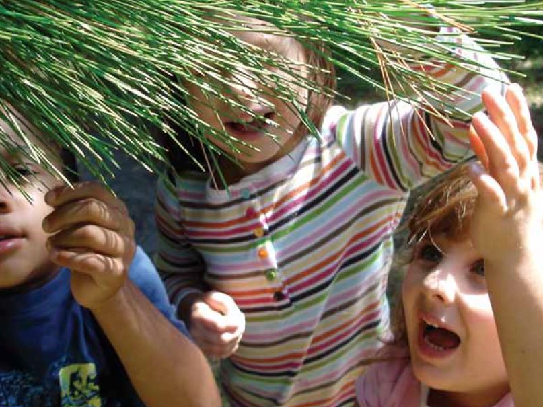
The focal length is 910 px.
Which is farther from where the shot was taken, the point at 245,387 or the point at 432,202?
the point at 245,387

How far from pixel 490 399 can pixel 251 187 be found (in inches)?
15.6

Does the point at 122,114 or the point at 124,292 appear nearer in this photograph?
the point at 122,114

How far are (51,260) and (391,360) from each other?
548 mm

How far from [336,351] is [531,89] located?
6.85ft

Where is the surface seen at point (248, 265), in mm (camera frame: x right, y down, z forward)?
(-31, 83, 1222)

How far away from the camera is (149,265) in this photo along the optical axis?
114 cm

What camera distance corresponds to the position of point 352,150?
1181 millimetres

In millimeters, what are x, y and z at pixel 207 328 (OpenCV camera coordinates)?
(-80, 156, 1141)

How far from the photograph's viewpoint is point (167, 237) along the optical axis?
1.27m

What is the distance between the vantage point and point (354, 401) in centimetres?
143

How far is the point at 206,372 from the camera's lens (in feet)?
3.46

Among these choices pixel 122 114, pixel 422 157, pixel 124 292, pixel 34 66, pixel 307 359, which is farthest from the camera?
pixel 307 359

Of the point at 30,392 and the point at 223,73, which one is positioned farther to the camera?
the point at 30,392

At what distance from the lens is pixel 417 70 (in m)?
0.78

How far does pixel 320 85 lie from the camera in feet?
2.26

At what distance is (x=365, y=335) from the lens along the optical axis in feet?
4.37

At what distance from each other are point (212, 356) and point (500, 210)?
0.50 m

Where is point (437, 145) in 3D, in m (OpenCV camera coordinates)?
(0.19, -0.07, 1.06)

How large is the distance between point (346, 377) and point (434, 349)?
377 mm

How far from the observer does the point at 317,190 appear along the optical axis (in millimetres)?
1199

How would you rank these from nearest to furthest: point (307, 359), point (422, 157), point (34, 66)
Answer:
point (34, 66) → point (422, 157) → point (307, 359)

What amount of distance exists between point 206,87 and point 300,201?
0.60 m
